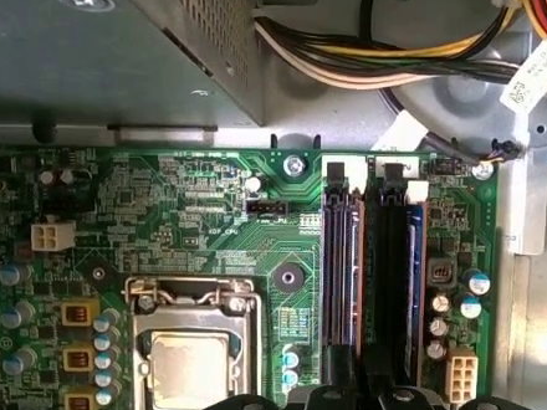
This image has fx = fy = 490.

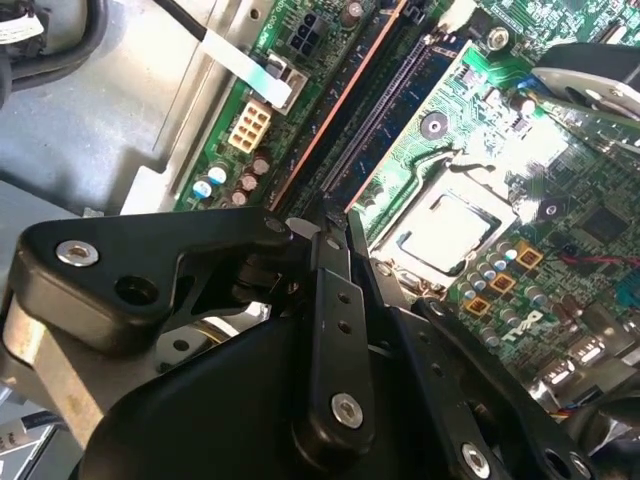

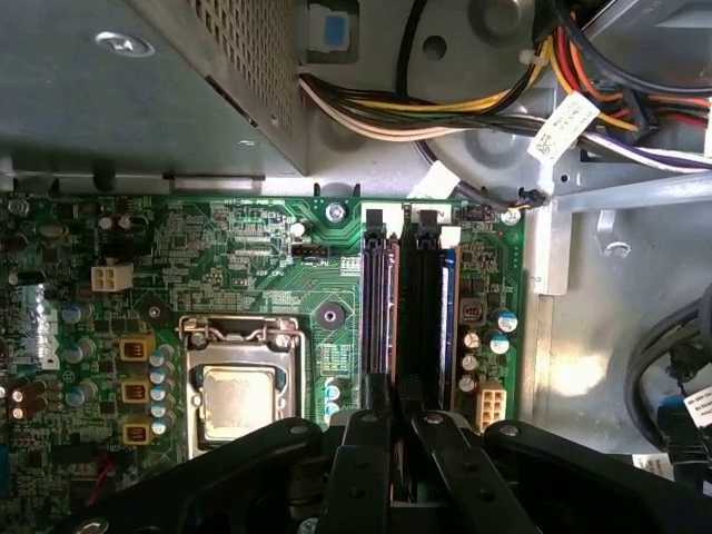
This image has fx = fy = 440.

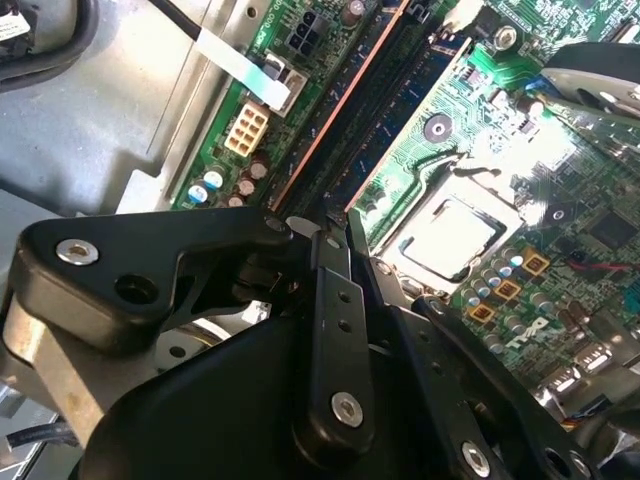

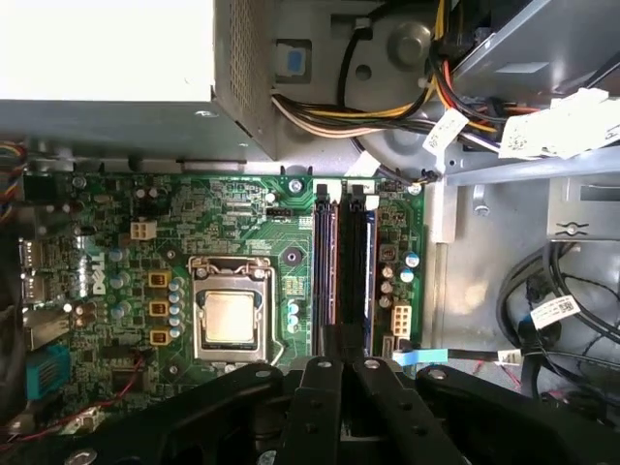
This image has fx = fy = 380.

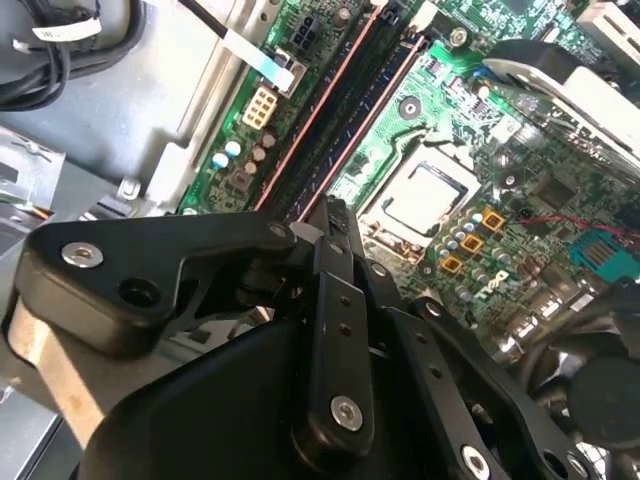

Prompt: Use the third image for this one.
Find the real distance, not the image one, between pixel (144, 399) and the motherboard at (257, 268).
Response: I get 7.3 cm.

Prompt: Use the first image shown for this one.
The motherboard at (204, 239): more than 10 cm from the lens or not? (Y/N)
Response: Y

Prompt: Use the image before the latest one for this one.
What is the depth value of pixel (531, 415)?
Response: Its depth is about 8.8 cm.

